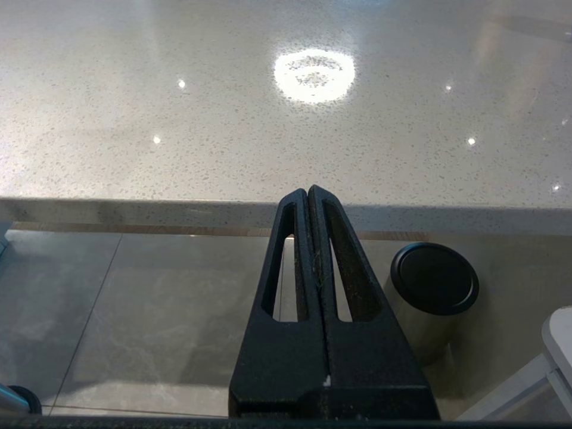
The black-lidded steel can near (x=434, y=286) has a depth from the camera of 90.0 cm.
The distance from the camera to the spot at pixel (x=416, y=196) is 36.0 cm.
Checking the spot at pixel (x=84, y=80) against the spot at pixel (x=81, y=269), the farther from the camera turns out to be the spot at pixel (x=81, y=269).
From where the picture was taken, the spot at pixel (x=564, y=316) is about 39.4 cm away.
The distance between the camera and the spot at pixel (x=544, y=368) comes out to 41.1 cm.
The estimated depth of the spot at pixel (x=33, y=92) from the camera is 49.2 cm.
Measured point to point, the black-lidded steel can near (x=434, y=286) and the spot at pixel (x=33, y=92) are 85.7 cm apart.
